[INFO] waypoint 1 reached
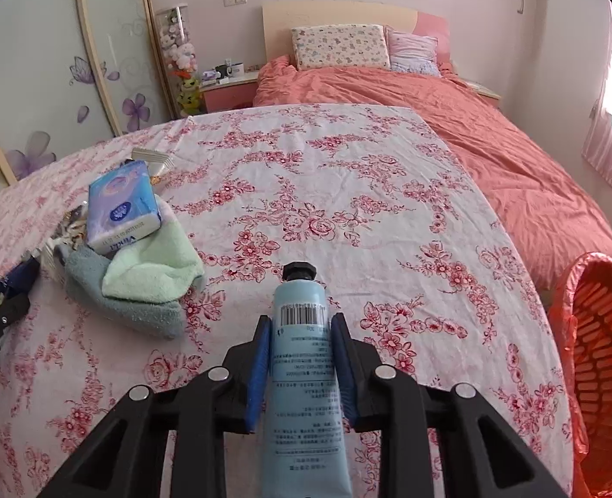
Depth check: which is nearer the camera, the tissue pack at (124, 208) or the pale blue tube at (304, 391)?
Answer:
pale blue tube
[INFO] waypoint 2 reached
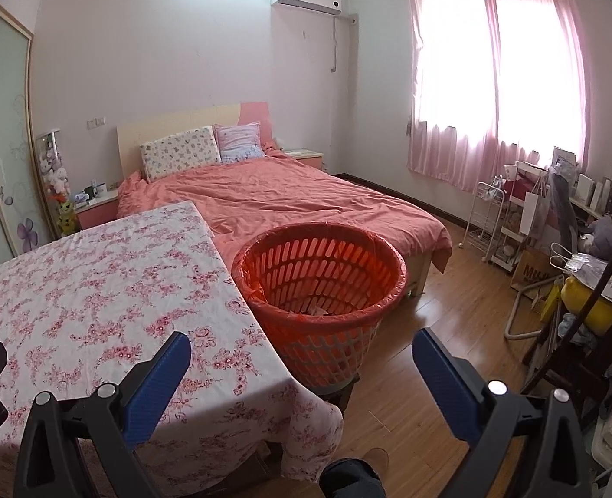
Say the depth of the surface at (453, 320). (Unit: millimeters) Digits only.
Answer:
1220
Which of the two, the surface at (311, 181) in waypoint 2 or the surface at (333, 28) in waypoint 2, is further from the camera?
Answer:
surface at (333, 28) in waypoint 2
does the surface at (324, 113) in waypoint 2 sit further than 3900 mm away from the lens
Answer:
No.
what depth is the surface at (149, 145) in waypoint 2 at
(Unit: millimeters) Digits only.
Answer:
1814
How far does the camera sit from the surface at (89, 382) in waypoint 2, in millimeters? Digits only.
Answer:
188
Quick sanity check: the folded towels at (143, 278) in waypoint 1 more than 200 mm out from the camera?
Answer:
No.
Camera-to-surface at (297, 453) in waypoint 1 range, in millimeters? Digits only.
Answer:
72
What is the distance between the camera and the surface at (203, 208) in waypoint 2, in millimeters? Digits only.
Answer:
1309
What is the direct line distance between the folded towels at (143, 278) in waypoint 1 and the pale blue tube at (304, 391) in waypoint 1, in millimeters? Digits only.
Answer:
95
